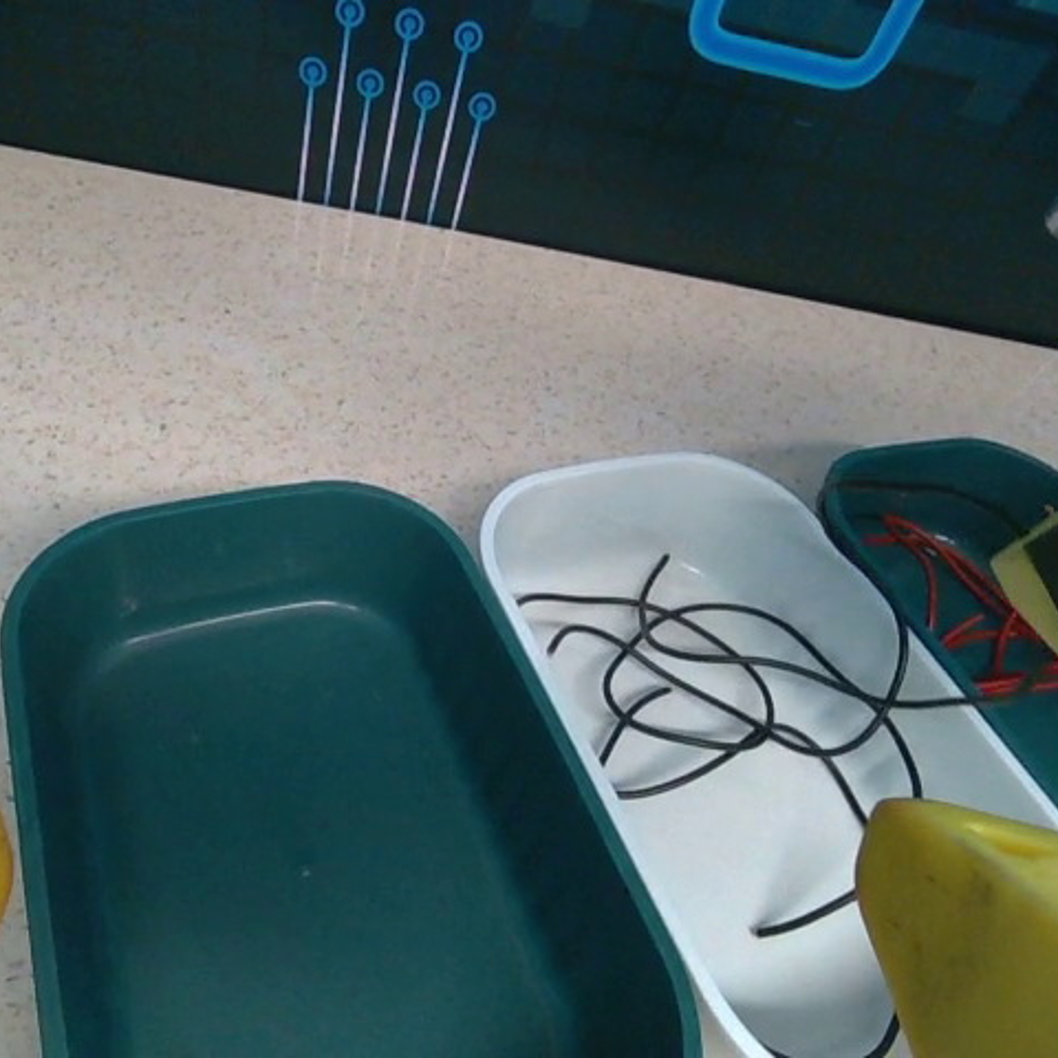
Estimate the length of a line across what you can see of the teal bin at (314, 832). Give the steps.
True size ~ 16.8 cm
Edge pixels: (14, 771), (578, 771)
Size in pixels = 578 - 14 = 564 px
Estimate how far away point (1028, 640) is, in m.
0.439
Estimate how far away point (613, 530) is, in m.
0.407
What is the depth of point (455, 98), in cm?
55.0
